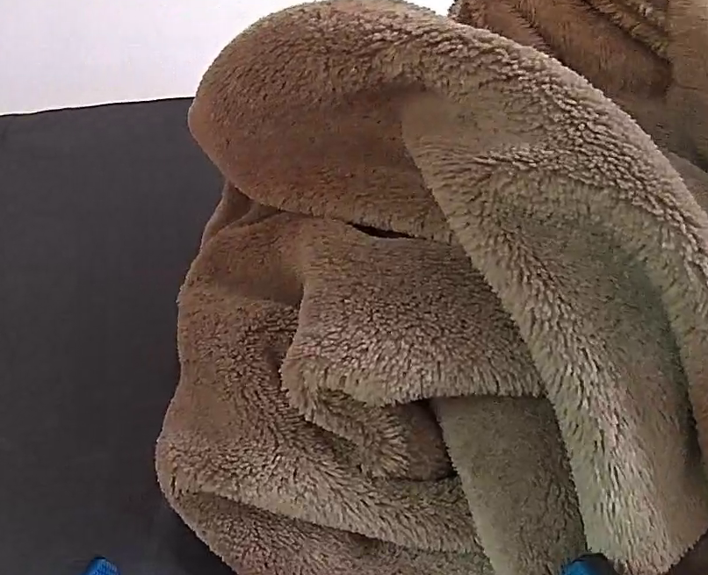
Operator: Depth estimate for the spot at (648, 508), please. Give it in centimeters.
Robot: Estimated at 9.3 cm.
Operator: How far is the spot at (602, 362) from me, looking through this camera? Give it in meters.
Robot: It's 0.094 m away.
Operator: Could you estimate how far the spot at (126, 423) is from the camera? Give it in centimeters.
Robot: Somewhere near 23.2 cm.
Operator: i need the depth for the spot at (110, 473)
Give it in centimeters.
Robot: Somewhere near 20.9 cm.
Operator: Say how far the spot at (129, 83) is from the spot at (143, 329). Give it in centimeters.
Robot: approx 123.9 cm
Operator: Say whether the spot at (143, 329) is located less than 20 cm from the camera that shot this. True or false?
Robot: False.
